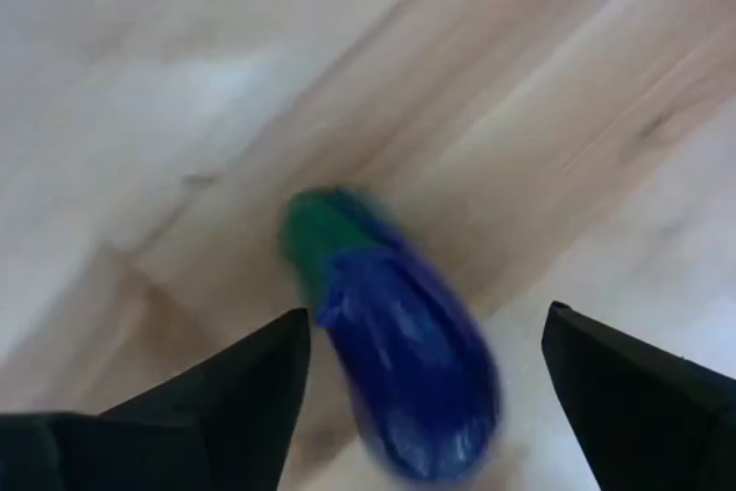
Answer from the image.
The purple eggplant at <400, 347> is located 2.1 centimeters from the end effector's fingertips.
